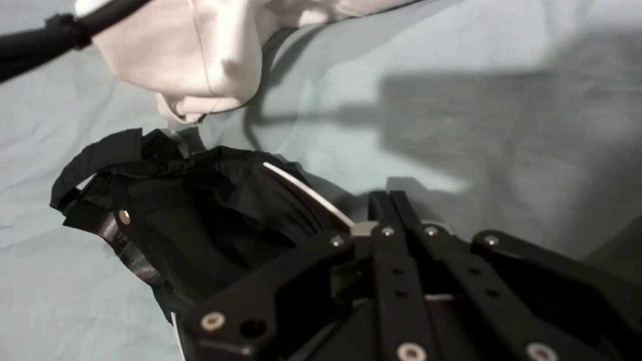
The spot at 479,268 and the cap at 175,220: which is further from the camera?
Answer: The cap at 175,220 is farther.
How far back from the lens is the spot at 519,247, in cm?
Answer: 11.7 cm.
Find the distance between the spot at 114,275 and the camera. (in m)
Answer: Close to 0.295 m.
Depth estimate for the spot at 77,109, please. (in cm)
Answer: It's roughly 31.3 cm from the lens.
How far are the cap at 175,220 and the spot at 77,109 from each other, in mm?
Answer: Around 180 mm, point to point.
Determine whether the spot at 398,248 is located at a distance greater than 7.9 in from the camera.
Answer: No.
